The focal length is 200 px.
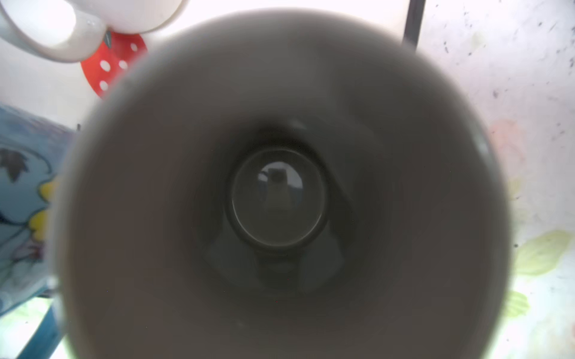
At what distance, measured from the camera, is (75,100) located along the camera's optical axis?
13.9cm

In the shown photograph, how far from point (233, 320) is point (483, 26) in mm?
236

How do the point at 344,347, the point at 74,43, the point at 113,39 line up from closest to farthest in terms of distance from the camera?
the point at 344,347 → the point at 74,43 → the point at 113,39

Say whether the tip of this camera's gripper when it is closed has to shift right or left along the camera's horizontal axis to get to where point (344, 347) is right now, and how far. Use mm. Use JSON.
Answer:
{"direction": "right", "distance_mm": 21}

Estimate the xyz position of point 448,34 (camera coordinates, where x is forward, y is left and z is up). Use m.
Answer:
(0.145, -0.120, 0.105)

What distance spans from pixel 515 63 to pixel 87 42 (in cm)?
28.4

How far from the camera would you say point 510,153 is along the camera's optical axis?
0.505 ft

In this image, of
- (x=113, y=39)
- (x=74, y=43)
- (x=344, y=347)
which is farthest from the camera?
(x=113, y=39)

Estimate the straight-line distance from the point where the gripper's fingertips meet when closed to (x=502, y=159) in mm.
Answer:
194

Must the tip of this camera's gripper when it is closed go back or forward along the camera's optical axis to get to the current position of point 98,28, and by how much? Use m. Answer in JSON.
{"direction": "forward", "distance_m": 0.024}

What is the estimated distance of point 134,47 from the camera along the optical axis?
0.137 m

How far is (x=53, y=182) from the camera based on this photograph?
0.071 meters

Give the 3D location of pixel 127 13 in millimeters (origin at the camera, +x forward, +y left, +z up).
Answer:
(116, 88, 95)

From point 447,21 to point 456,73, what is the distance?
3.4cm

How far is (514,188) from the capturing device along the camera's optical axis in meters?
0.156

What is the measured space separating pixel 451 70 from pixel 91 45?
0.775ft

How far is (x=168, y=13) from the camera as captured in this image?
12.8 cm

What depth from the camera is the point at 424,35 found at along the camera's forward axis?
14.4 centimetres

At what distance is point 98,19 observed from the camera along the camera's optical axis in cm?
11.6

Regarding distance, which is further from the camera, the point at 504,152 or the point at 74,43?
the point at 504,152

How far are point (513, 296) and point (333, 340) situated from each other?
0.194 metres

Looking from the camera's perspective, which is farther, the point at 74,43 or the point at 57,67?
the point at 57,67

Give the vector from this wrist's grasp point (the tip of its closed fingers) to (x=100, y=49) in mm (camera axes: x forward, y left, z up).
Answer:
(42, 121, 140)

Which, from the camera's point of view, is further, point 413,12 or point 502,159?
point 502,159

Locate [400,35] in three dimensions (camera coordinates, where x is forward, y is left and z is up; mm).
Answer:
(138, -82, 99)

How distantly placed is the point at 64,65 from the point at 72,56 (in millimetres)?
45

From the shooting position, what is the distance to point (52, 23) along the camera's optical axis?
0.101 m
